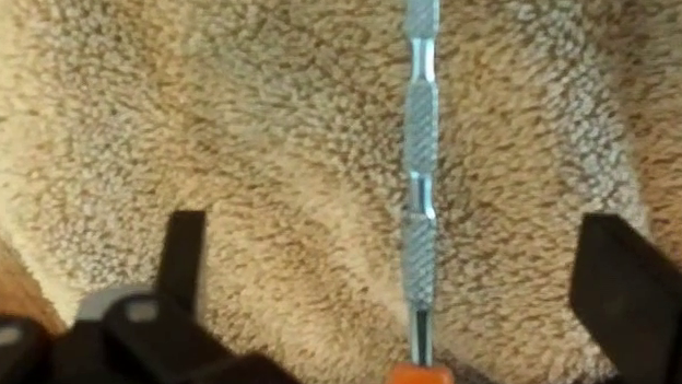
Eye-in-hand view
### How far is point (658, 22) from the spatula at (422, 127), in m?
0.056

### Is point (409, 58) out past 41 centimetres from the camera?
no

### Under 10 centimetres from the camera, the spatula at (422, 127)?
no

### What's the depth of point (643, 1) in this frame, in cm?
18.3

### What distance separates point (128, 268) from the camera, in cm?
19.5

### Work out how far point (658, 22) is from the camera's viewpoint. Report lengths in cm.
18.5

